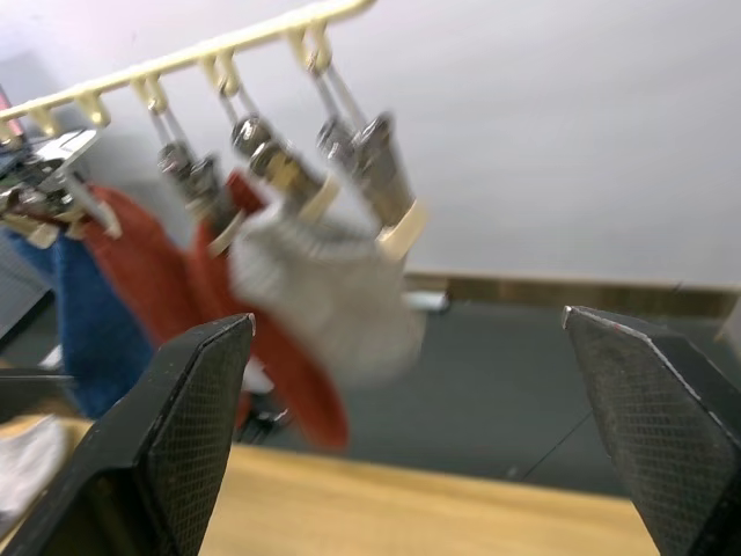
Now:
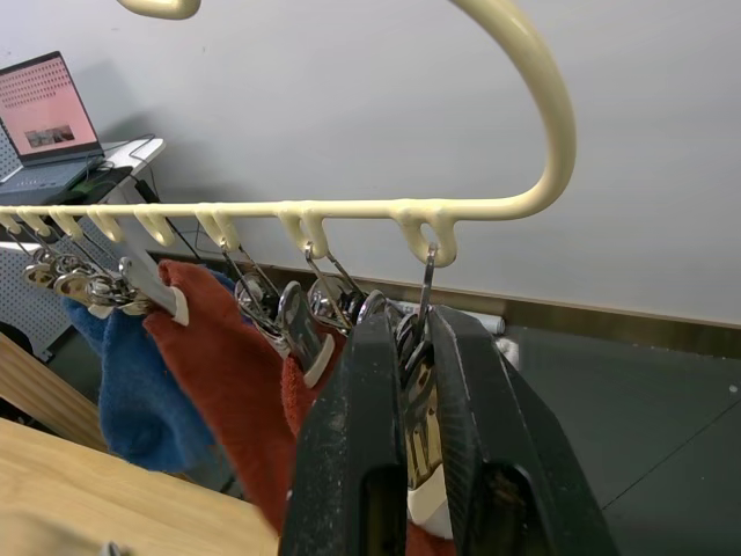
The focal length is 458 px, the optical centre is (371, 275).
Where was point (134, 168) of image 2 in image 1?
[67, 160]
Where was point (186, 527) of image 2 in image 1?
hidden
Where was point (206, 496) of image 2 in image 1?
hidden
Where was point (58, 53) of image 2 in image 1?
out of view
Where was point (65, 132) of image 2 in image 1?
out of view
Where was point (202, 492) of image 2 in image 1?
hidden
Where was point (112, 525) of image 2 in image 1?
hidden
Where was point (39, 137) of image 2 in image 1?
out of view
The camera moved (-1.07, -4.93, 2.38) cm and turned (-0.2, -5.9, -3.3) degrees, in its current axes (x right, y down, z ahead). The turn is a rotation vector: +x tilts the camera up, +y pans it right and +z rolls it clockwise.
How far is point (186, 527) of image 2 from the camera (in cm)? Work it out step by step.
Same point in image 1: hidden, so can't triangulate
Depth by eye ≈ 35.8 cm
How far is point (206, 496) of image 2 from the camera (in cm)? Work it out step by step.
Same point in image 1: hidden, so can't triangulate
Depth by eye ≈ 37.3 cm
